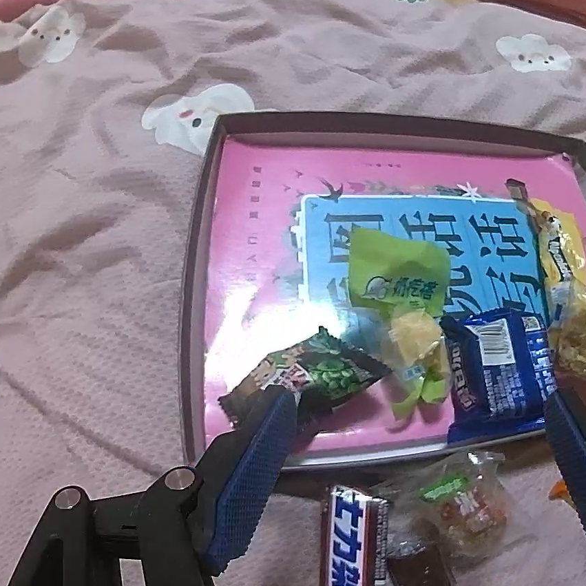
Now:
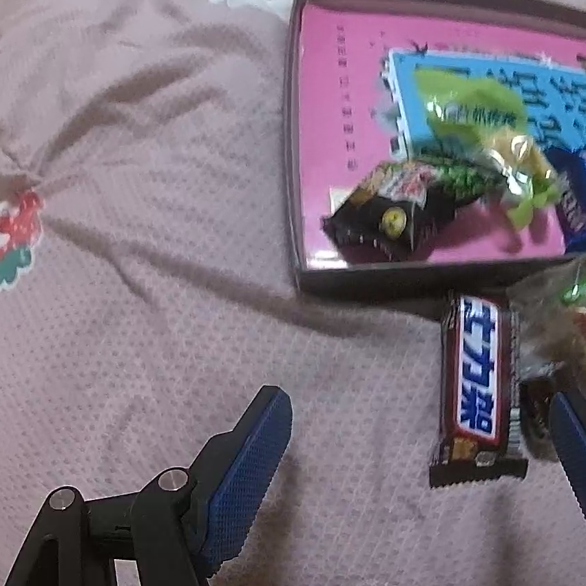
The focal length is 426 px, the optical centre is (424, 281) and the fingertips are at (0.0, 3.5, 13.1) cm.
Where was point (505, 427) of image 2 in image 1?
out of view
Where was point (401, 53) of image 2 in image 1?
[314, 199]
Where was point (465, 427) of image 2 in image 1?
out of view
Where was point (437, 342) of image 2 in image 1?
[316, 519]
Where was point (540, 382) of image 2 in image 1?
[404, 560]
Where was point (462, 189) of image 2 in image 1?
[337, 390]
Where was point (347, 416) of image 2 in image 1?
[240, 572]
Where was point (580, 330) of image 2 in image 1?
[443, 521]
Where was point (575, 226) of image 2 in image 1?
[464, 403]
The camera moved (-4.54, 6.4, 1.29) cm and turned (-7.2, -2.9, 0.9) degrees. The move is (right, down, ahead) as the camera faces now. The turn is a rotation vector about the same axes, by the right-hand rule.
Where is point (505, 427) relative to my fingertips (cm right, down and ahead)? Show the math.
In image 1: out of view, so can't triangulate
Depth ~ 15.6 cm
Right of the camera ~ 3.1 cm
Down from the camera ~ 5.7 cm
From the fingertips = (right, down, depth) - fingertips = (3.1, 5.7, 15.6) - (0.0, 3.5, 13.1) = (3.1, 2.2, 2.5) cm
Between the fingers? no
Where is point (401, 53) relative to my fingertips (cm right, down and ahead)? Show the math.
In image 1: (314, 199)
Lens distortion: too large to triangulate
Depth ~ 25.2 cm
Right of the camera ~ -1.5 cm
Down from the camera ~ -15.0 cm
From the fingertips = (right, down, depth) - fingertips = (-1.5, -15.0, 25.2) - (0.0, 3.5, 13.1) = (-1.5, -18.5, 12.1) cm
Between the fingers? no
